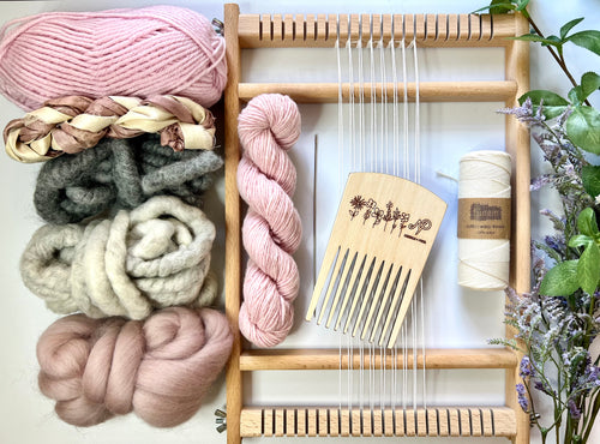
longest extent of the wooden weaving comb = 14.9 cm
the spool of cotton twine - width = 4.5 cm
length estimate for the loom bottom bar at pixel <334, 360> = 25.4 cm
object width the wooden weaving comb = 8.9 cm
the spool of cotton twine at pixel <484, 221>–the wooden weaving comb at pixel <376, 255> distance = 10.1 cm
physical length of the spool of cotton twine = 12.4 cm
